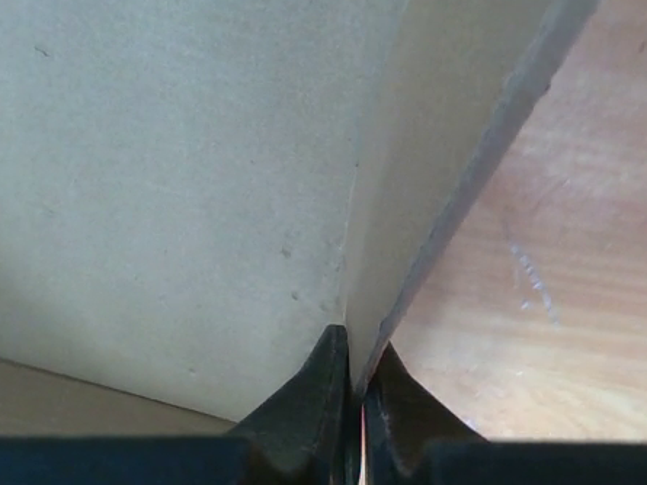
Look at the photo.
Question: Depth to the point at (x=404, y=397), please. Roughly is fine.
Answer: 0.09 m

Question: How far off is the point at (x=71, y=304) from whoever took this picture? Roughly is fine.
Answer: 0.18 m

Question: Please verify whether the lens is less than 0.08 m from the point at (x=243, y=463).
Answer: yep

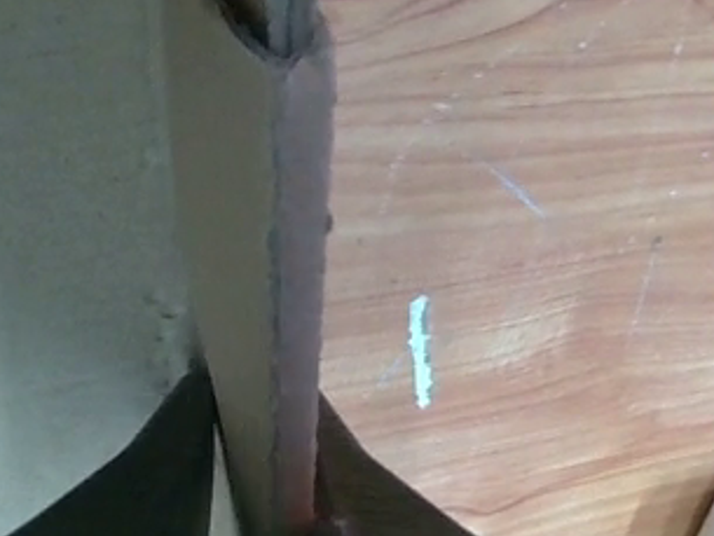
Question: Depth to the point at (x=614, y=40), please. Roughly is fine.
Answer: 0.15 m

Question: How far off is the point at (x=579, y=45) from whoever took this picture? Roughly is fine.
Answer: 0.15 m

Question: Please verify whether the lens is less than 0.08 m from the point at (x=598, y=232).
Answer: nope

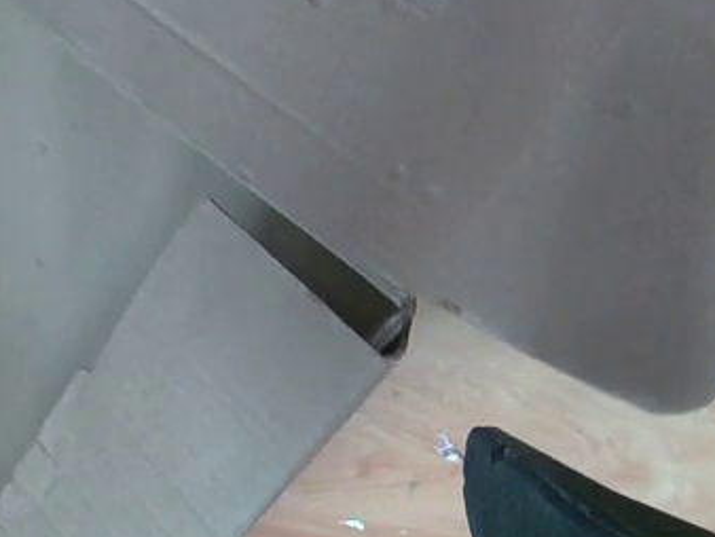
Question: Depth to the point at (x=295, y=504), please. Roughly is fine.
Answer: 0.27 m

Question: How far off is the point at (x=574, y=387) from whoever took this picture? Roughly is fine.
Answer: 0.24 m

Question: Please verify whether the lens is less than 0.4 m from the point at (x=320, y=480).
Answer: yep

